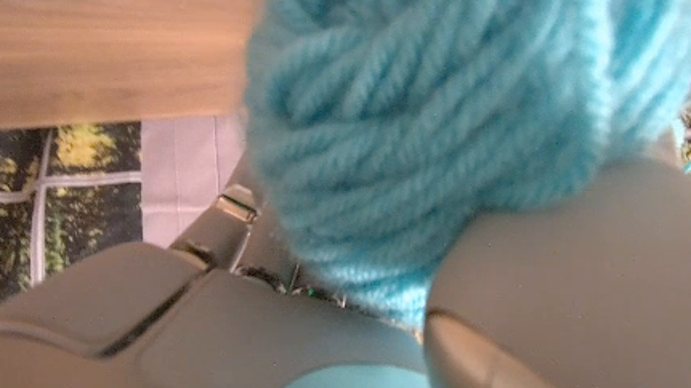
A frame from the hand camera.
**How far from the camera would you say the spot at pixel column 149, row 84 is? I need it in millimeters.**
In this image, the depth of the spot at pixel column 149, row 84 is roughly 450 millimeters.

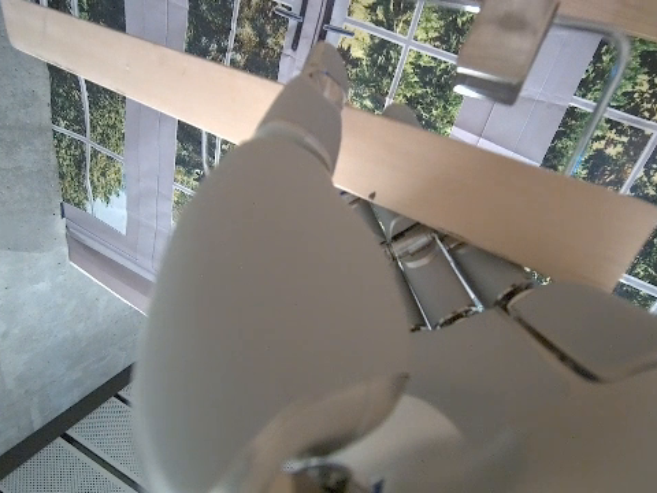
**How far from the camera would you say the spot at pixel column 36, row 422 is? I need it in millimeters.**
In this image, the depth of the spot at pixel column 36, row 422 is roughly 1246 millimeters.

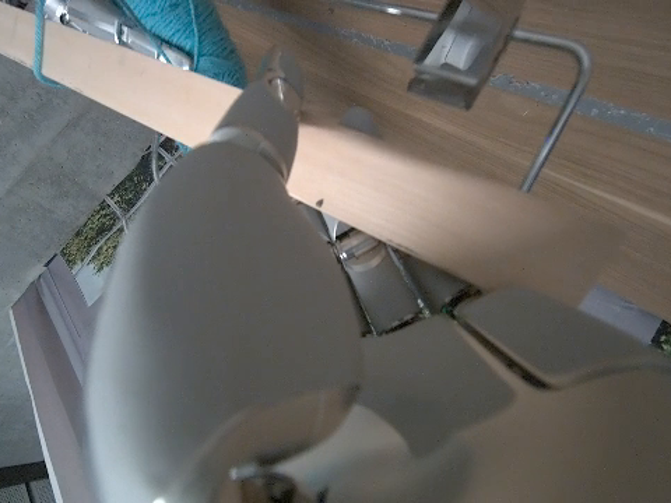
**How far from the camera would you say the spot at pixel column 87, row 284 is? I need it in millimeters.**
In this image, the depth of the spot at pixel column 87, row 284 is roughly 744 millimeters.

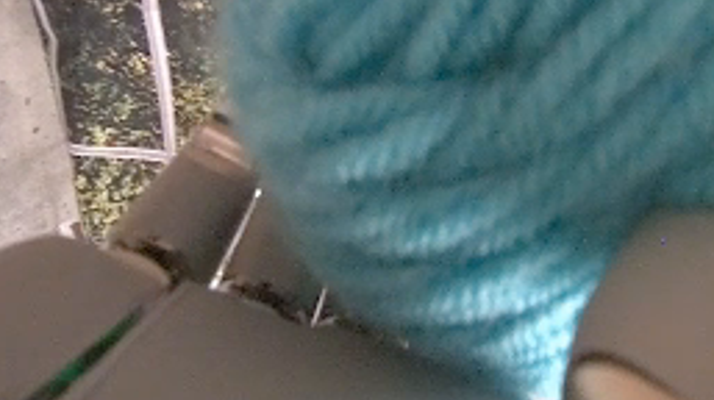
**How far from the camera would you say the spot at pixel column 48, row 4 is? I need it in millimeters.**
In this image, the depth of the spot at pixel column 48, row 4 is roughly 672 millimeters.

